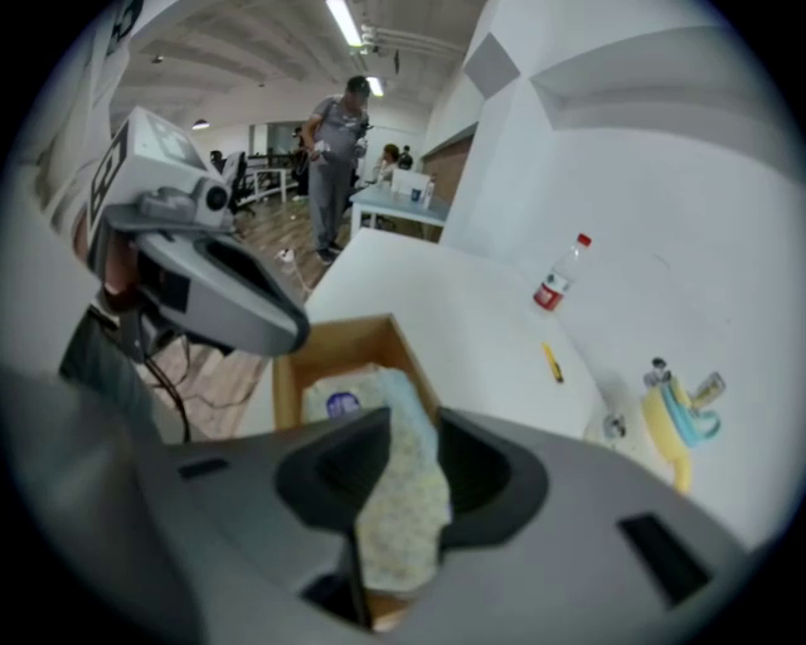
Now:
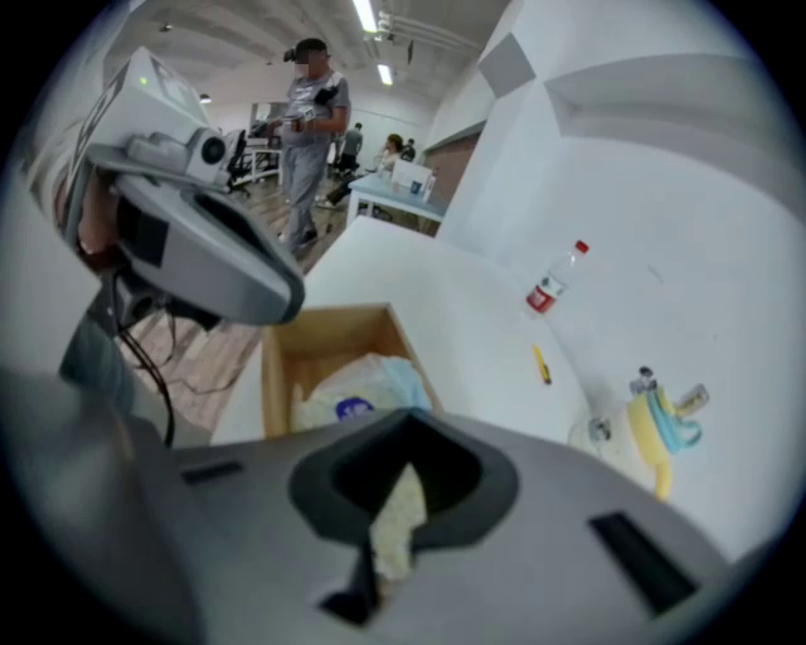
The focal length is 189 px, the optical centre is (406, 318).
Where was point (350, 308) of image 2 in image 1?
[354, 320]
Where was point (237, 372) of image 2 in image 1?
[252, 385]
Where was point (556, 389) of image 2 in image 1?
[568, 387]
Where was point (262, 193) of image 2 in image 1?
[267, 211]
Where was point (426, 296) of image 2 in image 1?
[431, 303]
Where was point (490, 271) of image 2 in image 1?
[495, 272]
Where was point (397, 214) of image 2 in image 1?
[400, 222]
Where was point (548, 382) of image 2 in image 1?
[560, 380]
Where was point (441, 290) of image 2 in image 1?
[446, 295]
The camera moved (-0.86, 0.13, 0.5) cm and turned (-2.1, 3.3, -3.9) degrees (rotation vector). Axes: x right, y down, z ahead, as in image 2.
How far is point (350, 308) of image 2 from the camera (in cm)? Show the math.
Match in image 1: (354, 320)
Lens distortion: small
Corrected for the turn = (354, 320) rotated by (2.1, -3.3, 3.9) degrees = (342, 309)
Shift in x = 342 - 350 = -8 px, too small to triangulate
Depth ≈ 17.4 cm
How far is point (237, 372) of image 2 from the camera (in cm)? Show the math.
Match in image 1: (252, 385)
Lens distortion: too large to triangulate
Depth ≈ 77.1 cm
